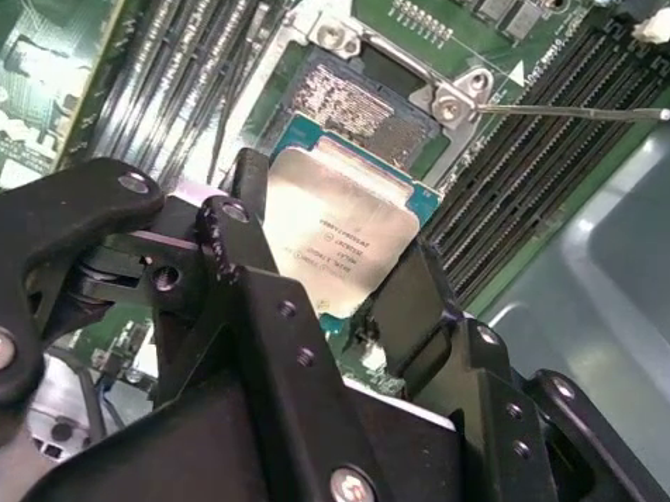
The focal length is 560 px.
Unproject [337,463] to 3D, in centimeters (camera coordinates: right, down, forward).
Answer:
(0.0, 2.4, 6.4)

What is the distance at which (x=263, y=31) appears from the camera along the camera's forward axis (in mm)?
180

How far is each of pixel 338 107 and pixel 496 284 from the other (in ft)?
0.324

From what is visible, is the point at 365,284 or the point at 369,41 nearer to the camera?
the point at 365,284

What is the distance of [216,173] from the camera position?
20.2 centimetres

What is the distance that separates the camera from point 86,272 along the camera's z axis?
0.312 ft

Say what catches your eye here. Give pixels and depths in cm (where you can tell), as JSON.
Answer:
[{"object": "silvery lid", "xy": [342, 234], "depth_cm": 14.7}, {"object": "open socket", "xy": [361, 92], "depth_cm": 18.9}, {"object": "thin socket lever", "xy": [572, 114]}]

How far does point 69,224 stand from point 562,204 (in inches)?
7.23

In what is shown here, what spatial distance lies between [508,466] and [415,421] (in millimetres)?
15

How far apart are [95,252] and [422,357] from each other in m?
0.074

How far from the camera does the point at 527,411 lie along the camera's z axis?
99mm

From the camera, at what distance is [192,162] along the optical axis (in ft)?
0.656

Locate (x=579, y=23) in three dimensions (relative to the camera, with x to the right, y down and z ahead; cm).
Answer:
(7.9, -7.4, 18.5)

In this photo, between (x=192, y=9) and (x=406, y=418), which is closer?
(x=406, y=418)

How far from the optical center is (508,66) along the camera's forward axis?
0.624 feet

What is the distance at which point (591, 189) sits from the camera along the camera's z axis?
0.215 meters

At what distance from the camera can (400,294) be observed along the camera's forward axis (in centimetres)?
14.6
